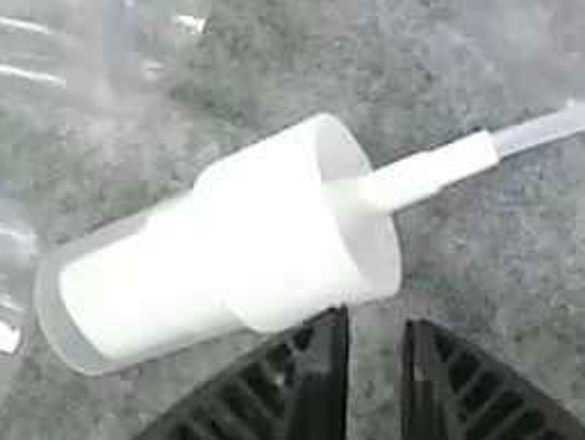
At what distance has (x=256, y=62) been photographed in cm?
14.6

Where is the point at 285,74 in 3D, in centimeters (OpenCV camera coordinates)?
(-0.1, -2.0, 14.5)

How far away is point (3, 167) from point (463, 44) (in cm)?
6.6

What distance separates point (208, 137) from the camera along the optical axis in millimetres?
146

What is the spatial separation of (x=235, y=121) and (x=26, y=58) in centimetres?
3.0

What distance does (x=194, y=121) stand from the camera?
0.146m

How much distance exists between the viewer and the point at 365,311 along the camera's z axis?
141 millimetres

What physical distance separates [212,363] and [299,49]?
0.147 ft

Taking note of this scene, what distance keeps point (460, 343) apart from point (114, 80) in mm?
63

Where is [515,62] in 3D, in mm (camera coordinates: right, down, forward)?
(31, -22, 141)

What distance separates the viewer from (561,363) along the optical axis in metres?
0.136

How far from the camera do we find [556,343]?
0.448ft

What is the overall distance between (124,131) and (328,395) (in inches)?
2.04

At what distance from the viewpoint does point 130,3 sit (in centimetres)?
14.9

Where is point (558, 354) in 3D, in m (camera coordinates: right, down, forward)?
(0.036, 0.018, 0.136)

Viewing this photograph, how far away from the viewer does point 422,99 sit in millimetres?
142

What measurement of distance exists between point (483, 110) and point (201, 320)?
0.049 m

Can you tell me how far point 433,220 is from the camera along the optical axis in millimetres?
140
